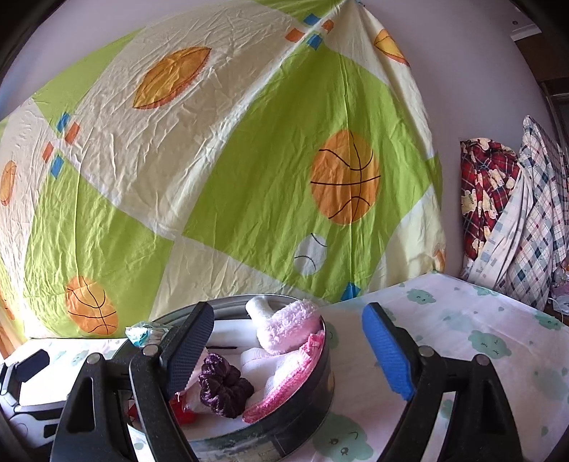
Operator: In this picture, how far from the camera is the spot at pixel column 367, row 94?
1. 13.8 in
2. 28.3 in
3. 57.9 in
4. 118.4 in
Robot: 1
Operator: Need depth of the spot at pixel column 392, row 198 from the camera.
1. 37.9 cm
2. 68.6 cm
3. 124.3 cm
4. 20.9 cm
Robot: 1
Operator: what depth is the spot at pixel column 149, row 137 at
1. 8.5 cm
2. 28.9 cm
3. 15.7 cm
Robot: 2
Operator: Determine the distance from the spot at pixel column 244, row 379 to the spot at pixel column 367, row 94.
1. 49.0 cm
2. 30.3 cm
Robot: 1
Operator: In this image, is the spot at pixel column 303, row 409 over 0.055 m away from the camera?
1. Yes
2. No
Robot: 1
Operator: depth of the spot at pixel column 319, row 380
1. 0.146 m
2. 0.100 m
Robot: 1
